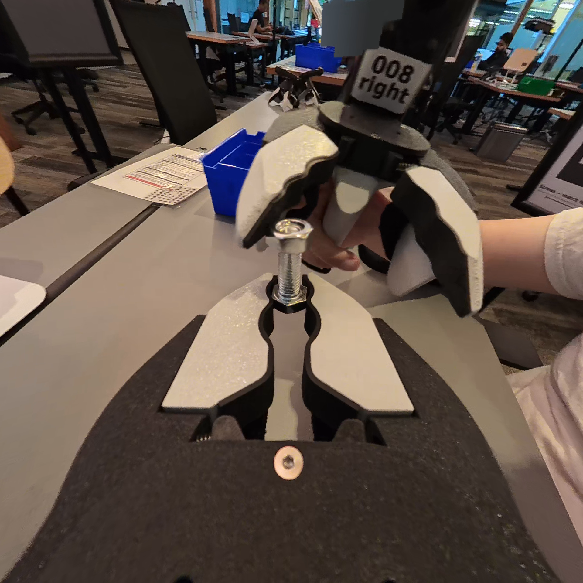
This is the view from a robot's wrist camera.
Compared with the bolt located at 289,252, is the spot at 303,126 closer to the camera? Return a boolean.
False
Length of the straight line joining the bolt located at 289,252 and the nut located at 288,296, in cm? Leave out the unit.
2.3
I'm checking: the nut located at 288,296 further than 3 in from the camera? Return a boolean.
True
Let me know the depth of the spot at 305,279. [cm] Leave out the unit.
12.0
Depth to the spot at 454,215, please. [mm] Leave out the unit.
110
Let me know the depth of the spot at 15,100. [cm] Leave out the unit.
285.1
